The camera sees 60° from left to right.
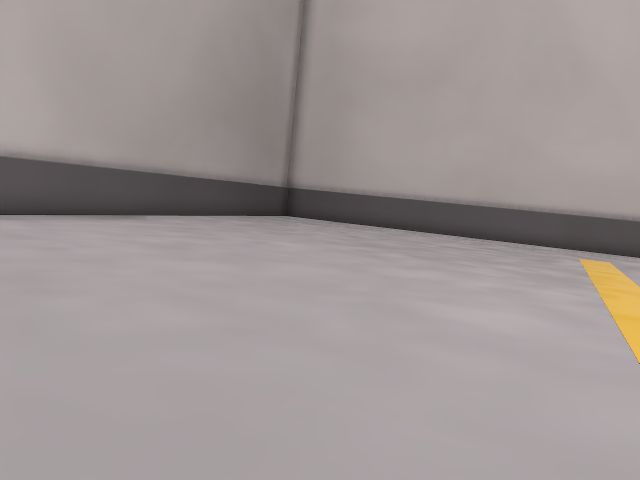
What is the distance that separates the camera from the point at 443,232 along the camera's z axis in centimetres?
138.1

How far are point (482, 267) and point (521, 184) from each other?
2.319 feet

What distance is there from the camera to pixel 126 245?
1.840 feet

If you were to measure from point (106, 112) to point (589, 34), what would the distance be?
104.6 centimetres

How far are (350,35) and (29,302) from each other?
1332 mm

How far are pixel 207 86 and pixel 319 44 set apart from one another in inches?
18.22

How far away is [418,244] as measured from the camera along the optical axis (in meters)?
0.969

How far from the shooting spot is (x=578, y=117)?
1.264 meters

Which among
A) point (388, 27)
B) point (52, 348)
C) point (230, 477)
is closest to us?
point (230, 477)

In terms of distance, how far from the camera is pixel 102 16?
88.6 centimetres

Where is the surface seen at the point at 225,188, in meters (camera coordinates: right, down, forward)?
(-0.213, -0.116, 1.252)

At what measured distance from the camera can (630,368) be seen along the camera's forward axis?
27.5 cm

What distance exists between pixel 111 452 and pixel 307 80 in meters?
1.465

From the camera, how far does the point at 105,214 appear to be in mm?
928

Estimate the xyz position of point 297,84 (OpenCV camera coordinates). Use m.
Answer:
(-0.062, -0.430, 1.534)

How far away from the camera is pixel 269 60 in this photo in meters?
1.386

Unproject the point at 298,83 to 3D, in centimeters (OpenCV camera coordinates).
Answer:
(-5.9, -43.2, 153.2)

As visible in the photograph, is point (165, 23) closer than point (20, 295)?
No

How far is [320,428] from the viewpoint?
0.169 metres

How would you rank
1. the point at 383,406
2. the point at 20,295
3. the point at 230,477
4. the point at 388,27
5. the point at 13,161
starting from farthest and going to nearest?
the point at 388,27, the point at 13,161, the point at 20,295, the point at 383,406, the point at 230,477

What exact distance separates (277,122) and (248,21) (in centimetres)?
27.4

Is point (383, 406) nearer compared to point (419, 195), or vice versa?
point (383, 406)

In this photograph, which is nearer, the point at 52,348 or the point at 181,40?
the point at 52,348
